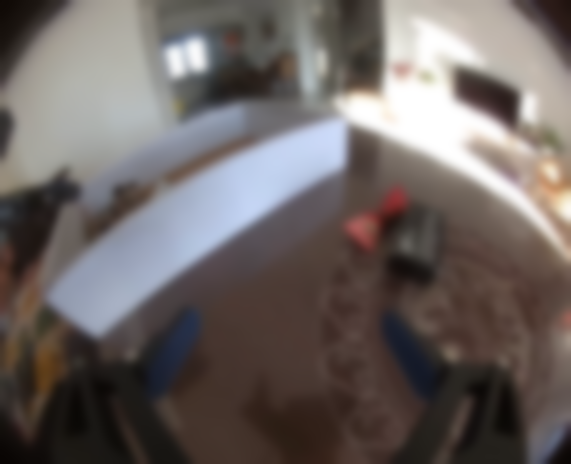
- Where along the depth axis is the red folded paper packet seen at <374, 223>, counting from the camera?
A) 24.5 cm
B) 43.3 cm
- A
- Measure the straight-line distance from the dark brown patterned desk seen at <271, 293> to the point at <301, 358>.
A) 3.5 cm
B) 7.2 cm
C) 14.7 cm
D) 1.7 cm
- B
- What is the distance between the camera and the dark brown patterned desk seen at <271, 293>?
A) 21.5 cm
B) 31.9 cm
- A
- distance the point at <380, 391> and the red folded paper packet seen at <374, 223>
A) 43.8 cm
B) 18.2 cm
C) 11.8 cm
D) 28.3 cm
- B
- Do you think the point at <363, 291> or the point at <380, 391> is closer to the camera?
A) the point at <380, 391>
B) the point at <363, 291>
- A
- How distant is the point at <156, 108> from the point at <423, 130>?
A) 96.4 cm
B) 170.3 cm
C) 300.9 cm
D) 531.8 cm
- C
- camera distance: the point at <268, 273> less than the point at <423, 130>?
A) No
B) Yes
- B
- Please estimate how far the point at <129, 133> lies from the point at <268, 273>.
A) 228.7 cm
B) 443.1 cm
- A
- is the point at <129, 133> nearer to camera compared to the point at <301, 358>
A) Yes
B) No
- B
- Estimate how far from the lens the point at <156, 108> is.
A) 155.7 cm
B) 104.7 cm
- A
